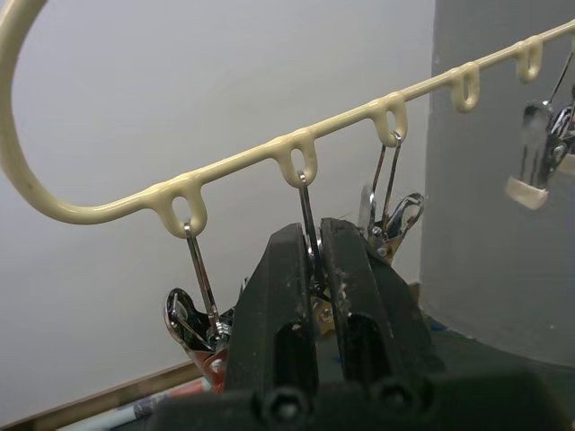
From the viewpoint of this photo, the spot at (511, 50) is 17cm away.
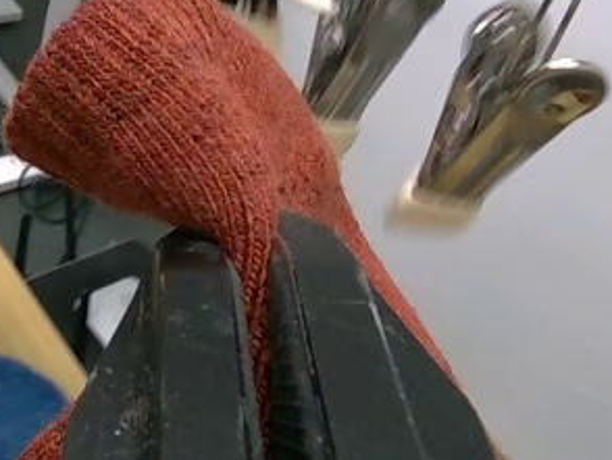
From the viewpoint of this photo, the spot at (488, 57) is 20cm away.
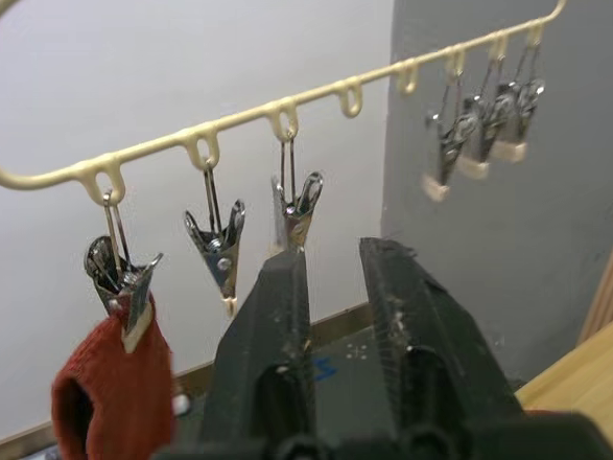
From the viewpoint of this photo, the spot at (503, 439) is 5cm away.
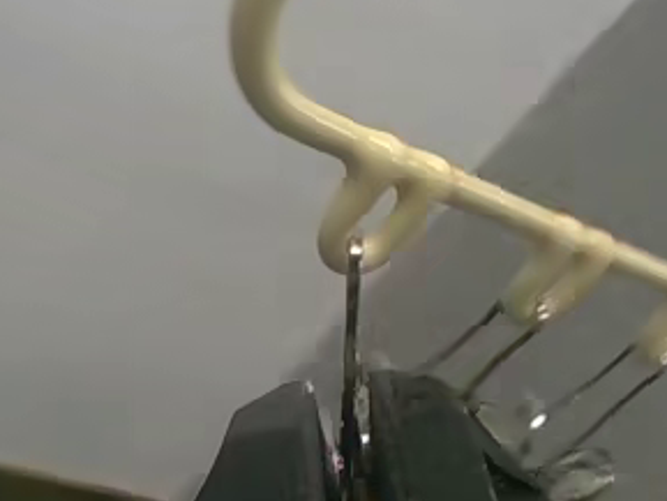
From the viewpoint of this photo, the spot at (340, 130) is 13cm away.
